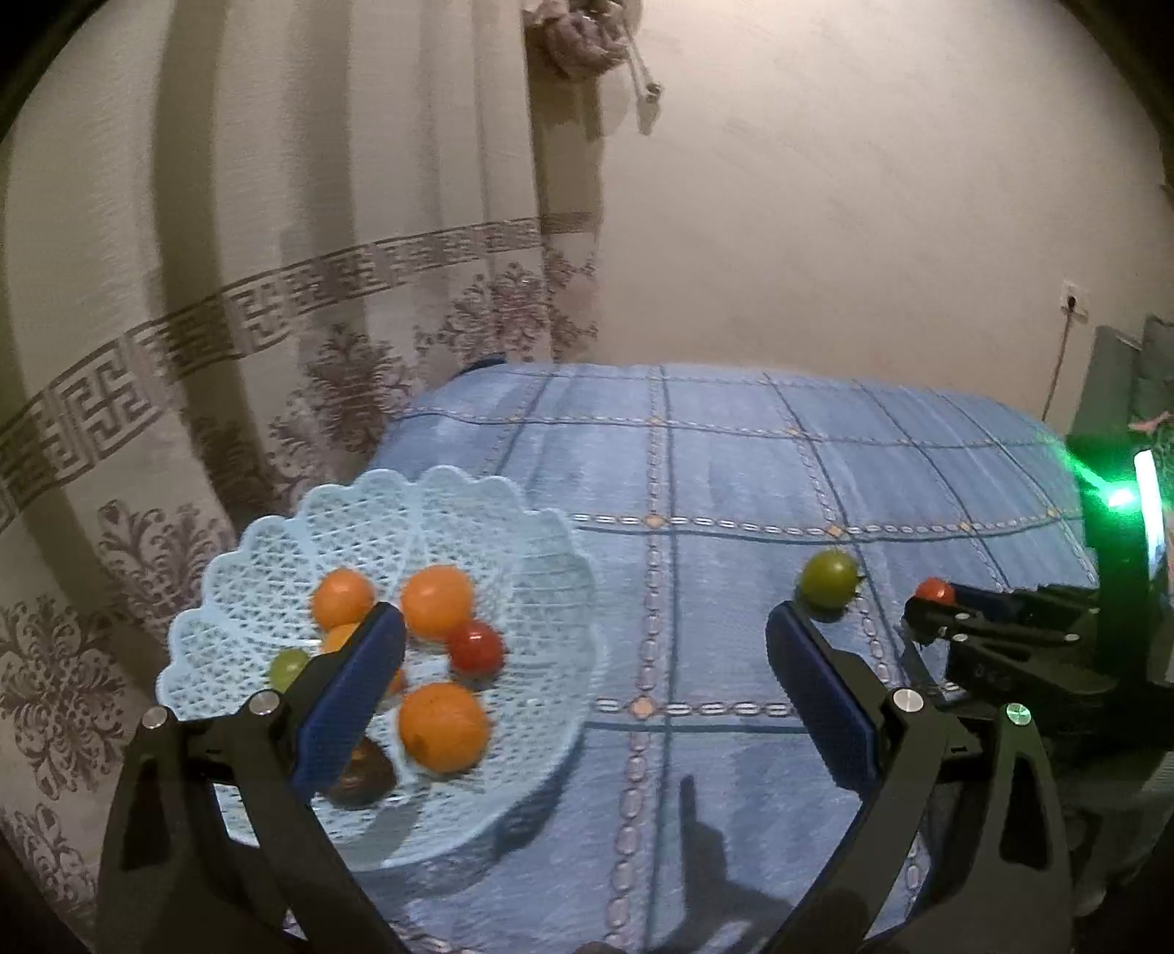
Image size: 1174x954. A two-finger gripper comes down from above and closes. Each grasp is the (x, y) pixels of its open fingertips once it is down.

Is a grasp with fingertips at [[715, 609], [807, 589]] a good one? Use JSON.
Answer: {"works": false, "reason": "finger_hits_object"}

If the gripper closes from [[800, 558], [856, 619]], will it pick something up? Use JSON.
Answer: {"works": true}

